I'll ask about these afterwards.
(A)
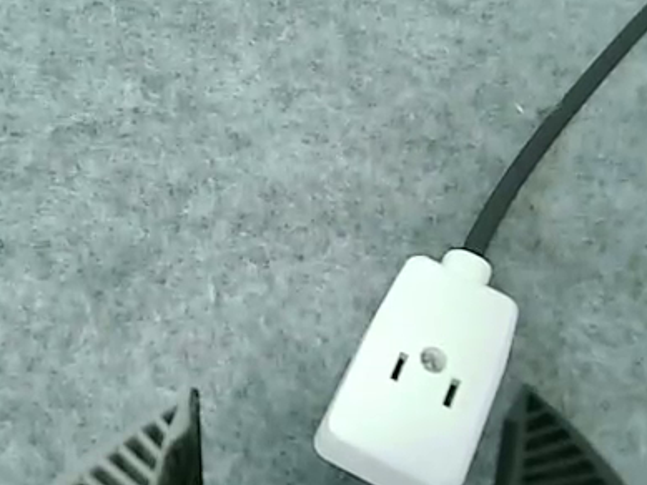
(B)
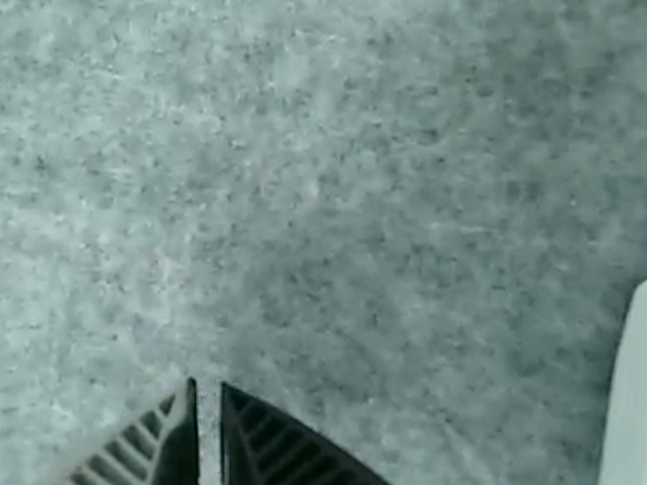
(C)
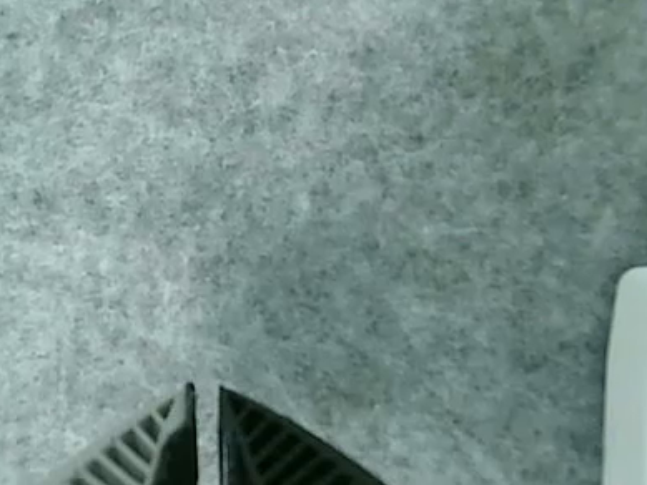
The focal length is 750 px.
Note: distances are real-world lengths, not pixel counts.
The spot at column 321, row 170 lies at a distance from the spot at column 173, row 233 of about three centimetres.
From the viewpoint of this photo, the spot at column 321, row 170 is fourteen centimetres away.
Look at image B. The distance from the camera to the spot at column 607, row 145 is fourteen centimetres.
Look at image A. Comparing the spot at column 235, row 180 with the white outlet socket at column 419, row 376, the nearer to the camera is the white outlet socket at column 419, row 376.
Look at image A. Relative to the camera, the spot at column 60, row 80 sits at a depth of twenty centimetres.
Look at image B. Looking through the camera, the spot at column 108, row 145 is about fourteen centimetres away.
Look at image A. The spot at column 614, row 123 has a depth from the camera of twenty-one centimetres.
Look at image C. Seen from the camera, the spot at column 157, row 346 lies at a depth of fourteen centimetres.
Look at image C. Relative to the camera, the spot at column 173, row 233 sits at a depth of fourteen centimetres.
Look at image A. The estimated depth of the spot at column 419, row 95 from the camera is twenty-one centimetres.
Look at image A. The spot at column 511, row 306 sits seventeen centimetres from the camera.
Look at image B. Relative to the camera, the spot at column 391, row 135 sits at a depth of fourteen centimetres.
